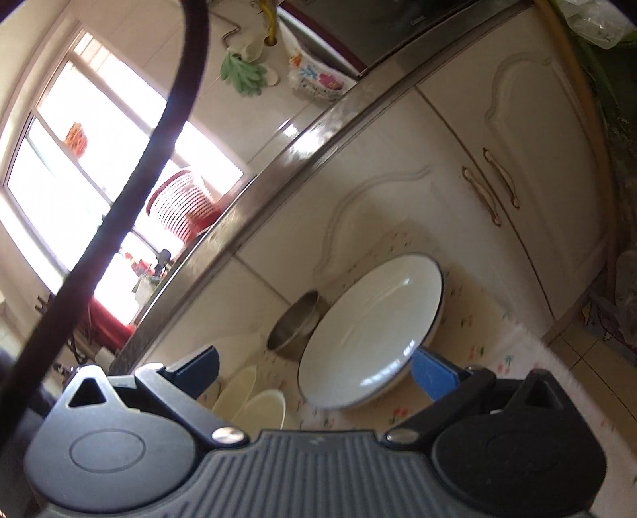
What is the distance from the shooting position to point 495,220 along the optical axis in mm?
408

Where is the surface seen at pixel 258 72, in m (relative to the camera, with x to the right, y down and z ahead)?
(-0.165, -0.574, 0.668)

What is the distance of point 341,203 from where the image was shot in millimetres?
398

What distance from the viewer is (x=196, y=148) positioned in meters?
0.91

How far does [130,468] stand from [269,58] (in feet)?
3.08

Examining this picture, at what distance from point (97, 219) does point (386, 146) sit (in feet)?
3.95

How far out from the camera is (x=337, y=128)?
347 mm

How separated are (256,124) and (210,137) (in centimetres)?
15.2

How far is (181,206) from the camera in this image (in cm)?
80.4

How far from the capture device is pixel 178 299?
0.43 metres

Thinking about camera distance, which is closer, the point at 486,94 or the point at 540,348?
the point at 540,348

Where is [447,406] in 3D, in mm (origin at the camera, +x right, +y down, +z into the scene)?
(33, 32, 66)

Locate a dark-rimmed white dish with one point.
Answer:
(374, 330)

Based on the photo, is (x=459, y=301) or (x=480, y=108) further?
(x=480, y=108)

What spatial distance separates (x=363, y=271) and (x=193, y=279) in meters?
0.25

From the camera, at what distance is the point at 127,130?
0.87 metres

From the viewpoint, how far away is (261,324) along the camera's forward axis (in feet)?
1.53

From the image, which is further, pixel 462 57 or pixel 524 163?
pixel 524 163
